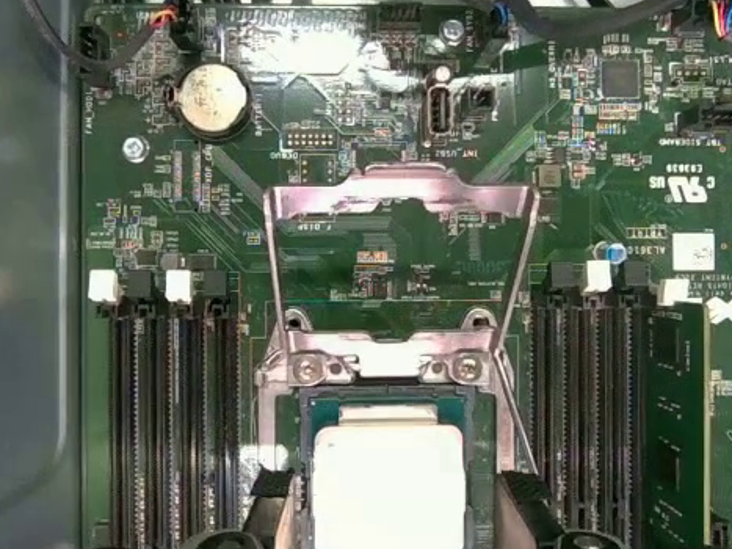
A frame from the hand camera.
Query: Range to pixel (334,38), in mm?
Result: Around 185 mm.
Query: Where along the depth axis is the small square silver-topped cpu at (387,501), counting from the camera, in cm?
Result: Maybe 18.0 cm.
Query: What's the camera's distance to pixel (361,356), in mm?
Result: Close to 181 mm.
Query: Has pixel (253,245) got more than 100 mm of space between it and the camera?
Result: Yes
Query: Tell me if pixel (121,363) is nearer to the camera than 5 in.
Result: No
